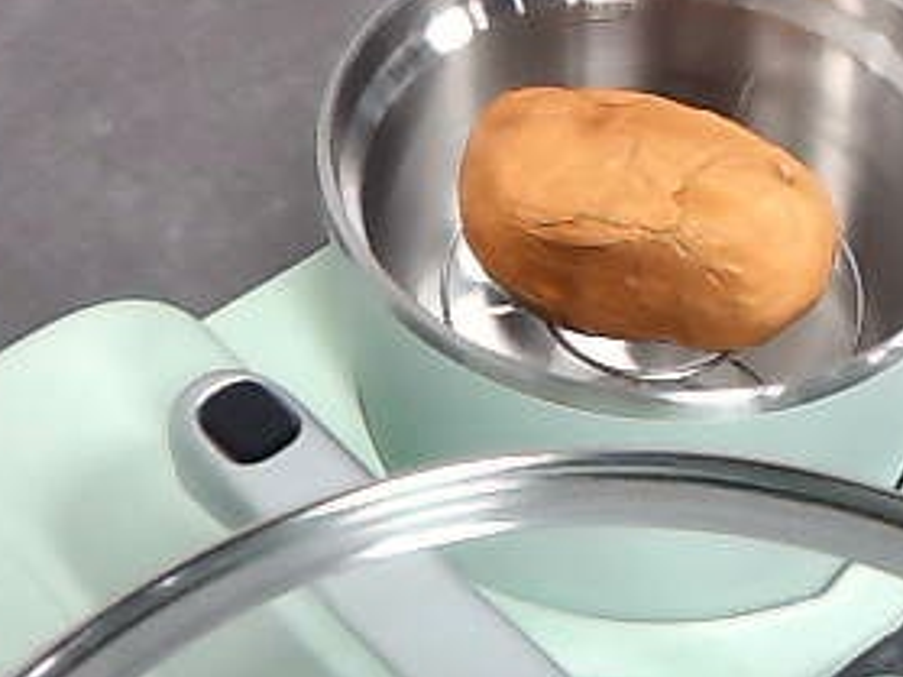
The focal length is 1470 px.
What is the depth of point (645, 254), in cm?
32.9
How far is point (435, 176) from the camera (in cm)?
36.6
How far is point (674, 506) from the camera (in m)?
0.183
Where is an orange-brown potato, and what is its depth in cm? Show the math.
Pixel: (645, 212)
Edge pixels: (461, 176), (833, 262)
Size in pixels = √((833 − 461)² + (262 − 176)²) = 382 px
Actual size ≈ 8.9 cm
Distance from the camera = focal length × actual size ÷ size in pixels = 1470 × 8.9 ÷ 382 = 34.2 cm
